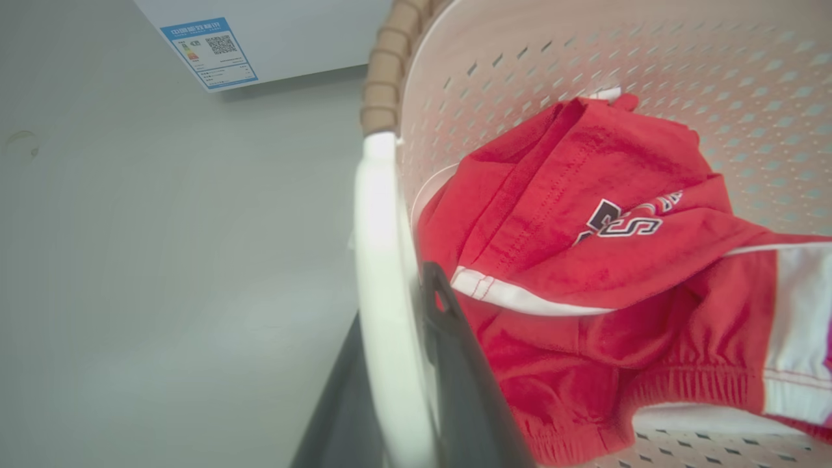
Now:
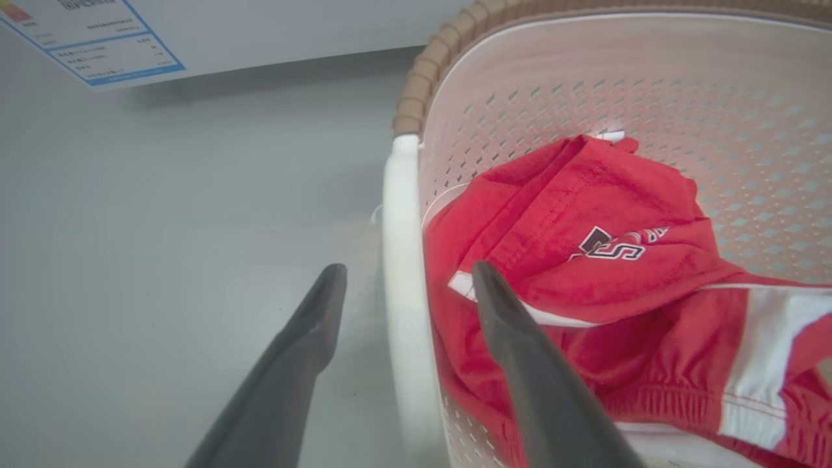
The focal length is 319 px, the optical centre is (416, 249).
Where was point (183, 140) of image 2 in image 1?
[191, 122]
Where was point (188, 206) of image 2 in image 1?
[202, 165]
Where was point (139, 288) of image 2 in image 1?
[178, 223]
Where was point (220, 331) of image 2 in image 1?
[239, 241]
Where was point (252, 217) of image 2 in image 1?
[248, 166]
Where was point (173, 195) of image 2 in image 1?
[191, 160]
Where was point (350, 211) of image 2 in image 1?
[314, 152]
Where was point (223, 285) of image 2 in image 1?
[236, 212]
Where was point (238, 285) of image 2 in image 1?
[246, 211]
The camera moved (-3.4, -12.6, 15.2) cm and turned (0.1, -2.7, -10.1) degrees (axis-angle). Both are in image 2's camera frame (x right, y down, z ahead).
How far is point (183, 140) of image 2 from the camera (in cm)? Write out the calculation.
Match in image 1: (191, 122)
Lens distortion: small
Without the rotation = (191, 122) rotated by (-0.1, 2.7, 10.1) degrees = (237, 91)
Disparity in x = 237 - 183 = 54 px
Pixels from centre = 237 - 416 = -179 px
Depth = (focal length · move right - pixels from centre · move ahead) / disparity = (319 · (-3.4) - (-179) · 15.2) / 54 = (-1084.6 - (-2720.8)) / 54 = 1636.2 / 54 = 30.3 cm
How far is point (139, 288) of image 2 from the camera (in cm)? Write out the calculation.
Match in image 1: (178, 223)
Lens distortion: too large to triangulate
Depth by eye ≈ 28.7 cm
